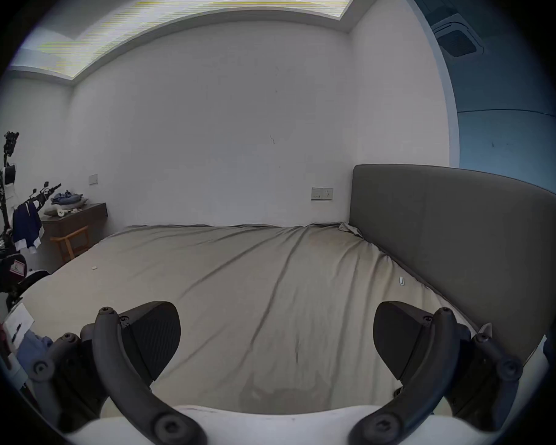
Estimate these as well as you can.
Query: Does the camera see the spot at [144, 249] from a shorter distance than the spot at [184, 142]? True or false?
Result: true
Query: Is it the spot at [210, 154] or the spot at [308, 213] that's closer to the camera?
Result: the spot at [210, 154]
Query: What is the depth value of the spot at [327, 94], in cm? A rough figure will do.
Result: around 108 cm
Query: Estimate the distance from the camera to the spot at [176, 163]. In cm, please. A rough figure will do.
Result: around 114 cm
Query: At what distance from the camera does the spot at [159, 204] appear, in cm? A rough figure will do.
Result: around 122 cm
